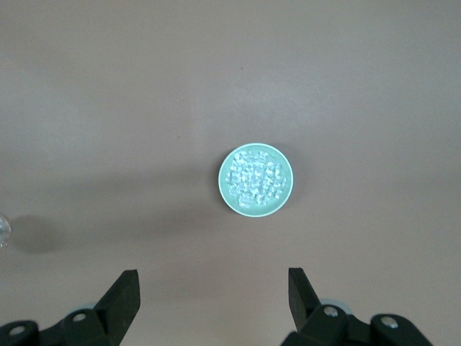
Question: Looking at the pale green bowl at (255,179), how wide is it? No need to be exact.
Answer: roughly 14 centimeters

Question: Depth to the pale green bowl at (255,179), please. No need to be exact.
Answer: roughly 53 centimeters

